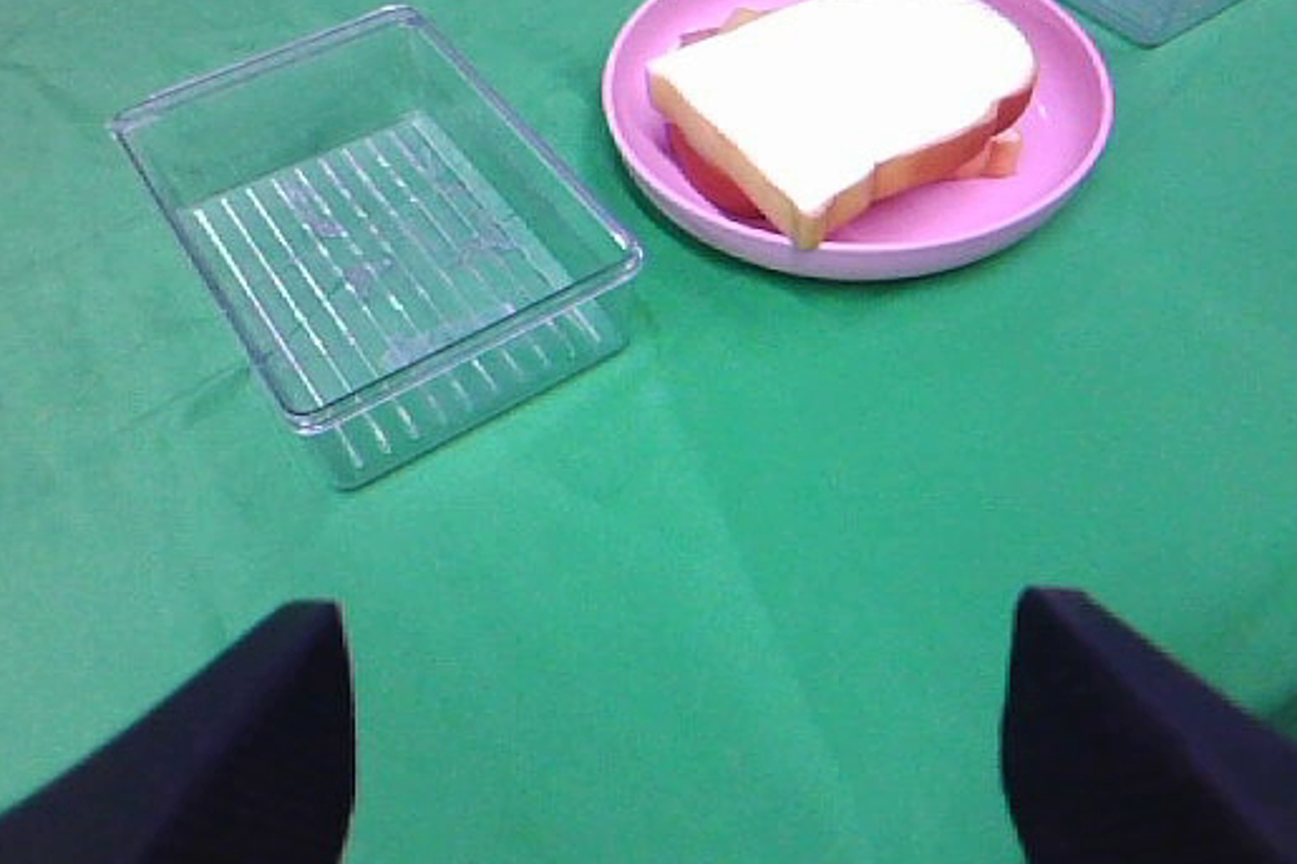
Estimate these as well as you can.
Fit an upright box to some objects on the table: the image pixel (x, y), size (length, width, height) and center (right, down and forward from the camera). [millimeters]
1. clear plastic basket: [401, 263], [190, 132, 49], [-103, -80, 482] mm

